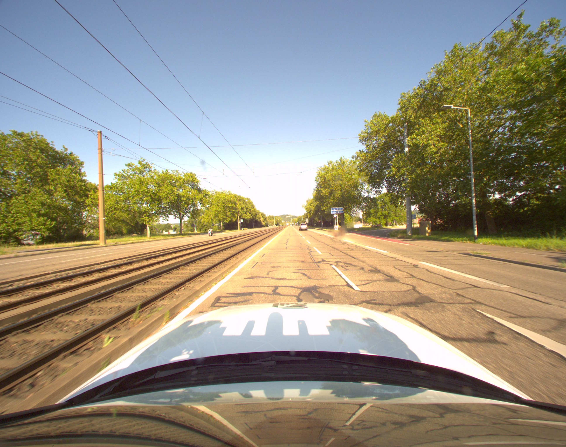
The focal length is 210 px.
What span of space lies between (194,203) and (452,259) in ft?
136

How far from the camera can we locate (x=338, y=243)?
16.3 m

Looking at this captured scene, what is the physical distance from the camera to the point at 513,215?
19218mm

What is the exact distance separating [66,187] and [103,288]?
35.8 metres

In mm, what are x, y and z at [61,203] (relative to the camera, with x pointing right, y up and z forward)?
(-33575, 2736, 31596)

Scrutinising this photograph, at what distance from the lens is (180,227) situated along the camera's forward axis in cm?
4528

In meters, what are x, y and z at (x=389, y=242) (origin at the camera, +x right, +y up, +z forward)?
(8.22, -1.58, 16.92)

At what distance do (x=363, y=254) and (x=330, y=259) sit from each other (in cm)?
229

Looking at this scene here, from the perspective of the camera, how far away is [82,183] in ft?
103

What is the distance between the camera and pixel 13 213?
26.9 metres

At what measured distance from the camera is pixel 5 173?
29.4 meters

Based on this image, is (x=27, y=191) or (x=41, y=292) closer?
(x=41, y=292)

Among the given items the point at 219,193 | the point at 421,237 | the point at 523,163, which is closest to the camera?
the point at 523,163

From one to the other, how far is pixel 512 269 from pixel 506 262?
5.37ft

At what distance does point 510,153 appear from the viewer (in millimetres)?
13523

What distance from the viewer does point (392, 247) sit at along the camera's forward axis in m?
13.2

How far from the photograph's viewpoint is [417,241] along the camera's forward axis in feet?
55.2

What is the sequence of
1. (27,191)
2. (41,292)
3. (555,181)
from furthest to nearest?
(27,191) → (555,181) → (41,292)

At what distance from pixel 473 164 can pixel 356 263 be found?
15654 mm

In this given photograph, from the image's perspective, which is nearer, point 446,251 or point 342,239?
point 446,251

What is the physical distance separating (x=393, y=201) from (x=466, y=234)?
14.8 m

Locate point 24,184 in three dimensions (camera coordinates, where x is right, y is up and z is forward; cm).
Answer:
(-3557, 500, 2874)
